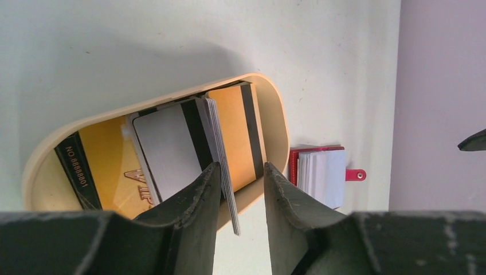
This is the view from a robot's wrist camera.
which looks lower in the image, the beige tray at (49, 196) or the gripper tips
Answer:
The beige tray at (49, 196).
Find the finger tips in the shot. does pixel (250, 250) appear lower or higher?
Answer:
Lower.
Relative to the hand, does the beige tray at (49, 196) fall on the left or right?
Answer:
Left.
